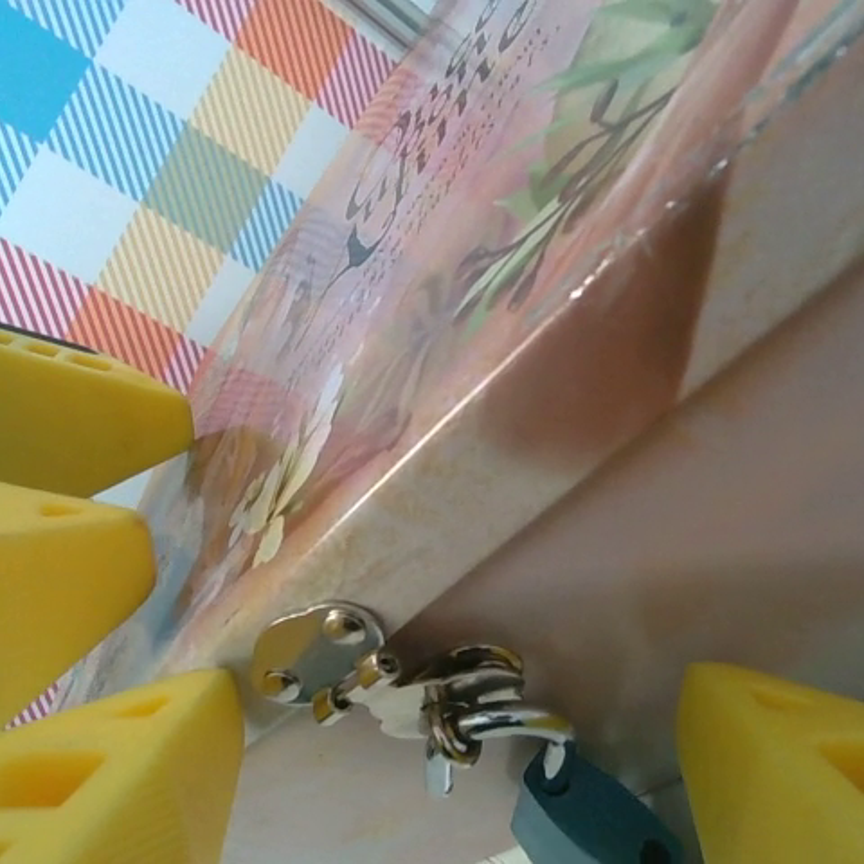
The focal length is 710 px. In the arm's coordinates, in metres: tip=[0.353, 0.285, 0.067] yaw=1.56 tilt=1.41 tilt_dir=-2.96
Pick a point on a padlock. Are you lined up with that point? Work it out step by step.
Padlock: at (584, 819)
Where the gripper would land if lowered vertically: (456, 701)
Error right in the picture ≈ -0.002 m
Error up in the picture ≈ -0.009 m
Picture right, in the arm's axes = (cos(yaw), sin(yaw)) = (cos(1.56), sin(1.56)) = (0.011, 1.000)
Picture up, in the arm's axes = (-sin(yaw), cos(yaw)) = (-1.000, 0.011)
Move = error right · picture right + error up · picture up = -0.002 · (0.011, 1.000) + (-0.009) · (-1.000, 0.011) = (0.009, -0.002) m
Target = tip + move = (0.353, 0.285) + (0.009, -0.002) = (0.362, 0.283) m
Length of the move = √(0.009² + (-0.002)²) = 0.009 m
Lined up (within 0.02 m)? 0.009 < 0.02, so yes
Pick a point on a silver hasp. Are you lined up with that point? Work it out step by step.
Silver hasp: at (310, 652)
Where the gripper would land if lowered vertically: (456, 701)
Error right in the picture ≈ -0.003 m
Error up in the picture ≈ 0.000 m
Picture right, in the arm's axes = (cos(yaw), sin(yaw)) = (cos(1.56), sin(1.56)) = (0.011, 1.000)
Picture up, in the arm's axes = (-sin(yaw), cos(yaw)) = (-1.000, 0.011)
Move = error right · picture right + error up · picture up = -0.003 · (0.011, 1.000) + 0.000 · (-1.000, 0.011) = (0.000, -0.003) m
Target = tip + move = (0.353, 0.285) + (0.000, -0.003) = (0.353, 0.282) m
Length of the move = √(0.000² + (-0.003)²) = 0.003 m
Lined up (within 0.02 m)? 0.003 < 0.02, so yes
